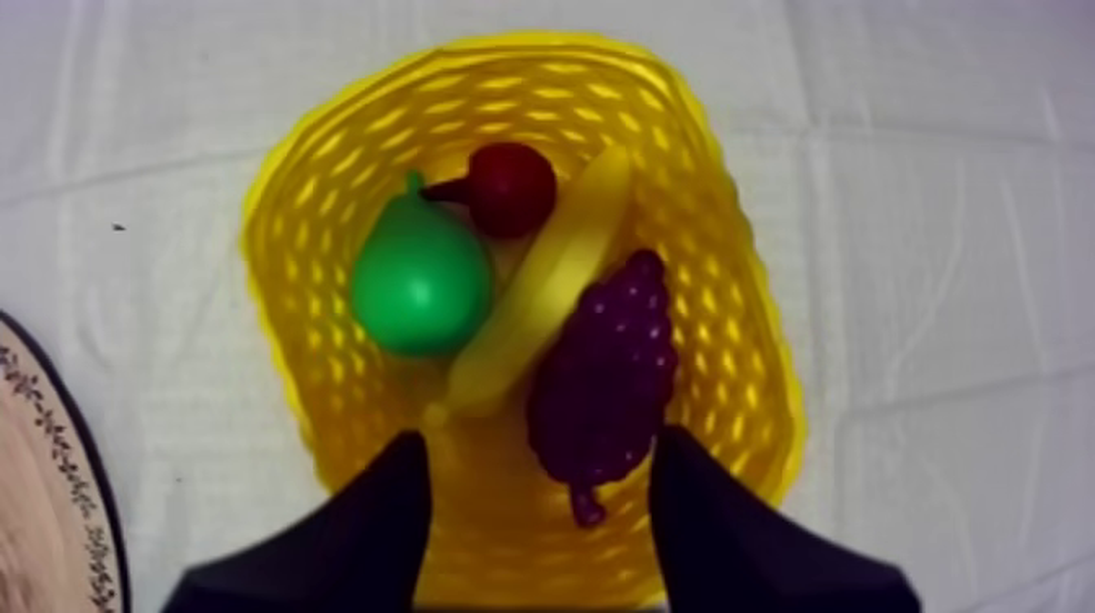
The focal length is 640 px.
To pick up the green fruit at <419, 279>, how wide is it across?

The width across the green fruit at <419, 279> works out to 2.5 inches.

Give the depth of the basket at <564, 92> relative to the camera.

Judging by eye, the basket at <564, 92> is 10.5 inches from the camera.

